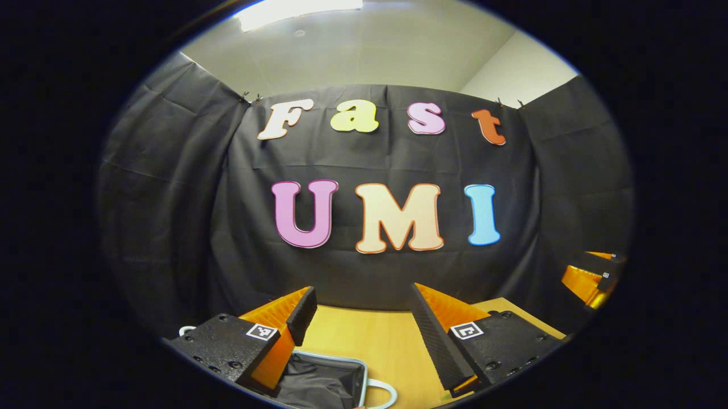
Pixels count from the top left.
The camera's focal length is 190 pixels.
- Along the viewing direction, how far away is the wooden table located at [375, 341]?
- 0.438 m
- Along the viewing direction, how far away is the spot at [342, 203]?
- 0.690 m
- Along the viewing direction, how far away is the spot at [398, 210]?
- 0.661 m
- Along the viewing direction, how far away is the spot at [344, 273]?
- 0.671 m
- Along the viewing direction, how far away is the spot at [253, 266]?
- 0.734 m
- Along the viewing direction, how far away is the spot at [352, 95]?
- 0.786 m
